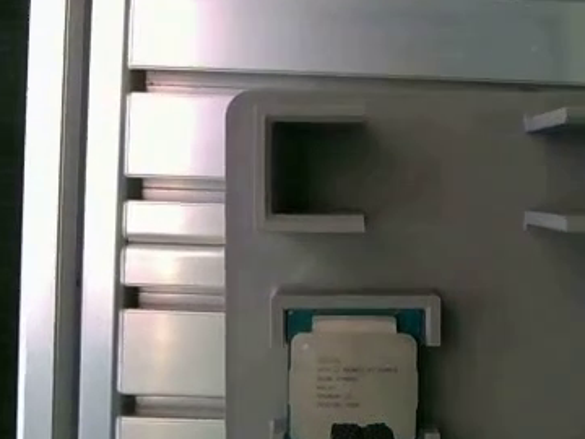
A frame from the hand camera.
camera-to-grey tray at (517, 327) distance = 9.1 in
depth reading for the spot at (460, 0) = 9.0 in
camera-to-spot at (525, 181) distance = 8.9 in
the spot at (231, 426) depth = 9.4 in
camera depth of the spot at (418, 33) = 9.1 in
